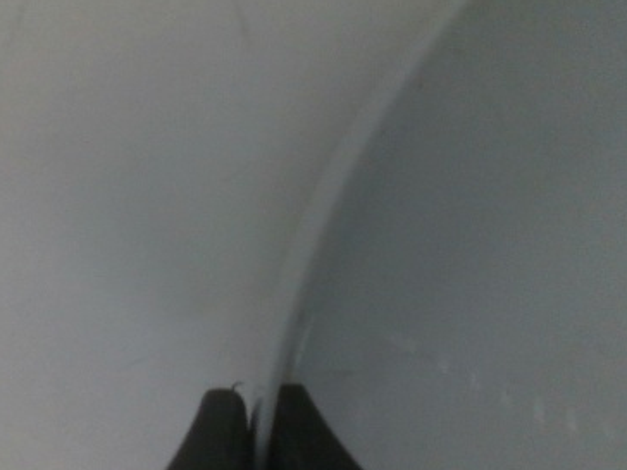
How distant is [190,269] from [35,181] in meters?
0.03

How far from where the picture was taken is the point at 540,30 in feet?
0.43

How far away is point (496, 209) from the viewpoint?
134mm

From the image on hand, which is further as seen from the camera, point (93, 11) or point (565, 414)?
point (565, 414)

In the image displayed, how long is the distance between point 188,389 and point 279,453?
2.03 inches

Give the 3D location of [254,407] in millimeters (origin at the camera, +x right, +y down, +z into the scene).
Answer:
(-11, 31, 139)

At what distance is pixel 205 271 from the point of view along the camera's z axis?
14.1 cm

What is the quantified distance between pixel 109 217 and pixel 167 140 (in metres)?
0.02

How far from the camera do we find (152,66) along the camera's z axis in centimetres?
13.1

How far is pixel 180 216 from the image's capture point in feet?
0.45

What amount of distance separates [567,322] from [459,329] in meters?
0.02

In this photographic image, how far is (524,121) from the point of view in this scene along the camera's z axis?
13.3cm

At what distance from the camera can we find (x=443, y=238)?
133 mm

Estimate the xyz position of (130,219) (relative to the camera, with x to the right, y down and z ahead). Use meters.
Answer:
(-0.032, -0.003, 0.134)

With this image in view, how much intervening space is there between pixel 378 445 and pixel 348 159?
0.05m

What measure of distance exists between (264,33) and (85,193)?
0.04 meters

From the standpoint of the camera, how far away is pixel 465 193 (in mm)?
132

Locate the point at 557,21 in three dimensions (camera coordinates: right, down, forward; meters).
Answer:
(0.039, -0.034, 0.132)

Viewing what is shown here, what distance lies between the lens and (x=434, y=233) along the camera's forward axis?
0.433 ft
